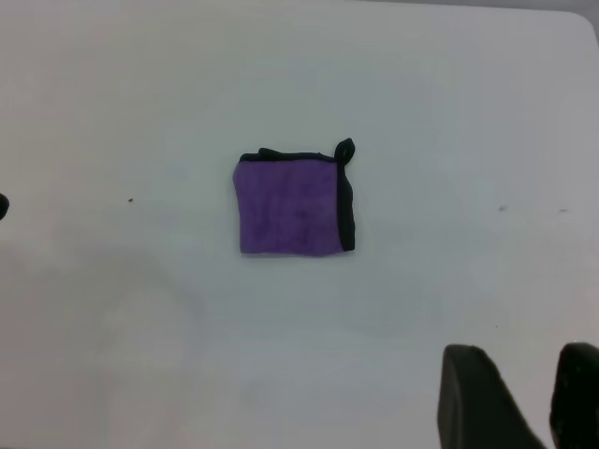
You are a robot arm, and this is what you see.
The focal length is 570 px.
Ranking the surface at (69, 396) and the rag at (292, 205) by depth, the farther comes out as the rag at (292, 205).
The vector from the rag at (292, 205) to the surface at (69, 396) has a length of 26.3 cm.
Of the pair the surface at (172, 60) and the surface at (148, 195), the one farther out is the surface at (172, 60).
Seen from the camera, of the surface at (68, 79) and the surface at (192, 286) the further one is the surface at (68, 79).
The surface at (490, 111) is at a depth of 64.8 cm.
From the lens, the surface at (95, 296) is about 52.4 cm away.
